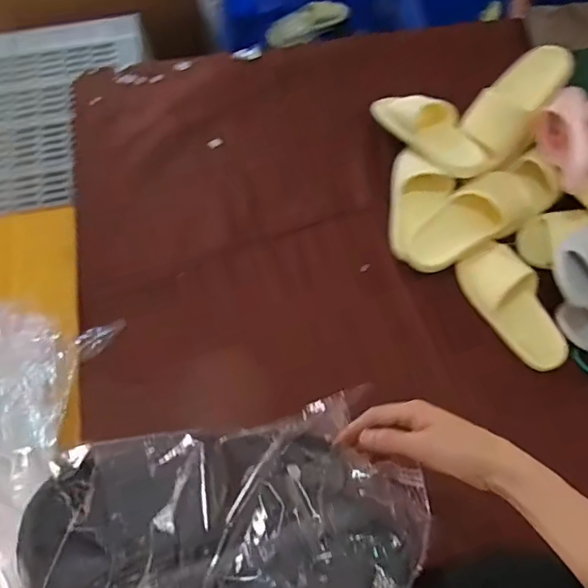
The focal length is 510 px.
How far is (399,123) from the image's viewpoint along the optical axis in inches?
35.73

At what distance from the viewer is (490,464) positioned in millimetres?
417

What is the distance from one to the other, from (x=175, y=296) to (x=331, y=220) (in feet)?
1.014

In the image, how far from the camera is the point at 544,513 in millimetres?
390

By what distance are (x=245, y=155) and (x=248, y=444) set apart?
0.679 meters

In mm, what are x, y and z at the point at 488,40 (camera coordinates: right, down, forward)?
(460, -598, 1163)

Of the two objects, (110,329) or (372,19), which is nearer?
(110,329)

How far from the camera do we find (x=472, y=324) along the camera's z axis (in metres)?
0.863

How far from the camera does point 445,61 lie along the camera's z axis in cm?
122.6

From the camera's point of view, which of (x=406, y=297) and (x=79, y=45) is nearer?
(x=406, y=297)

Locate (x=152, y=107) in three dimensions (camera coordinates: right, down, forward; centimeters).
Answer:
(-27.9, -37.0, 100.7)

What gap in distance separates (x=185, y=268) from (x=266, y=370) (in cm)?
23.5

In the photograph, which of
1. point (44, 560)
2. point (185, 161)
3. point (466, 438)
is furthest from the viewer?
point (185, 161)

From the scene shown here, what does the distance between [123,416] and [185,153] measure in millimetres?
491

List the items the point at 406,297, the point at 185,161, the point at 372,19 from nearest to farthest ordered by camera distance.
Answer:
the point at 406,297, the point at 185,161, the point at 372,19

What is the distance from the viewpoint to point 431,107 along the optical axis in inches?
36.12

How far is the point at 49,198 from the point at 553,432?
1.032 metres

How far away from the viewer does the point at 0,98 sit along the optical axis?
1.137 metres

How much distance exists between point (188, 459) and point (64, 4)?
1332 mm

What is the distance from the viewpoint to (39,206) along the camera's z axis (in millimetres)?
1032

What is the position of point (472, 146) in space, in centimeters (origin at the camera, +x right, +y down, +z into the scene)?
(31.9, -26.3, 88.5)

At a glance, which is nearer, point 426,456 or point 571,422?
point 426,456

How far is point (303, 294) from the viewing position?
889 millimetres
